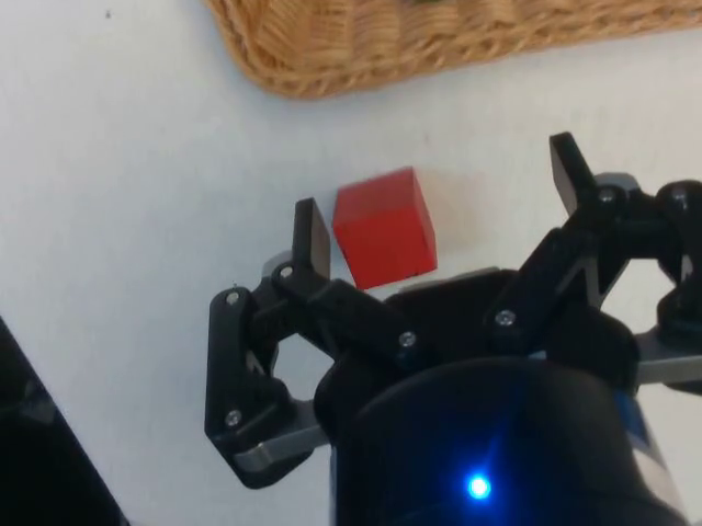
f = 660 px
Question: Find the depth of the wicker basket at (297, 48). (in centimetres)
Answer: 33.0 centimeters

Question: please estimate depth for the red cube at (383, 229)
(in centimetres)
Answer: 37.3 centimeters

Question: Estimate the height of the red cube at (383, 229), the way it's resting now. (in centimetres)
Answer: 5.1 centimeters

